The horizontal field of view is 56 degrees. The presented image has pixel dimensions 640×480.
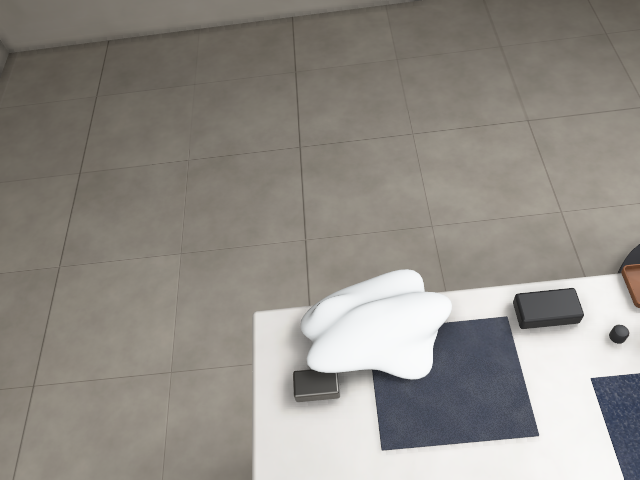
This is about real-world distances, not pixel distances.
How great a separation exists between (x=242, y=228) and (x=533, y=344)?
51.84 inches

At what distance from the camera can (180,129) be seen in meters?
2.508

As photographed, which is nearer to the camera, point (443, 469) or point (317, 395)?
point (443, 469)

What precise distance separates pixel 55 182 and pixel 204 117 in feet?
2.152

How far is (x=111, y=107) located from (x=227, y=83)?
20.47 inches

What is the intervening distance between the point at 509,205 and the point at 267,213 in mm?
871

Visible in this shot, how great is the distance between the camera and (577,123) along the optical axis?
7.560ft

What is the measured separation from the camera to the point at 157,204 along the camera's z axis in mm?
2290

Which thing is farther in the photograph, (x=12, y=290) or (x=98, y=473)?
(x=12, y=290)

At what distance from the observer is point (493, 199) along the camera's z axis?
2143 millimetres

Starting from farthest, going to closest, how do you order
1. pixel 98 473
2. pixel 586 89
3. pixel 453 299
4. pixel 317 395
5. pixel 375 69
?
1. pixel 375 69
2. pixel 586 89
3. pixel 98 473
4. pixel 453 299
5. pixel 317 395

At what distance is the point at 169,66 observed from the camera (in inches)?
108.18

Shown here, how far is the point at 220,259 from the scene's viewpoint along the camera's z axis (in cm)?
211.7

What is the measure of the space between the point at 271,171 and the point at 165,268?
1.815 ft

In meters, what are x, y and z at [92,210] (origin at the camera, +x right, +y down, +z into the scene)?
(-0.877, -0.114, 2.306)

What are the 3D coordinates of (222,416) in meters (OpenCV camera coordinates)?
(-0.293, 0.530, 1.796)

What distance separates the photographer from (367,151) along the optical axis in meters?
2.333

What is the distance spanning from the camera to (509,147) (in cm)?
227.1

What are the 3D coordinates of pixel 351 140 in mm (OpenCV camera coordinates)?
(125, -395, 2374)

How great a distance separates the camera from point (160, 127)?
252.7cm

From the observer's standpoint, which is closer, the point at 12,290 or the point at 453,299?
the point at 453,299

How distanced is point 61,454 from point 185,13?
1.997 m

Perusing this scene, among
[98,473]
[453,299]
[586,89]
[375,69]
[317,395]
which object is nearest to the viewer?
[317,395]
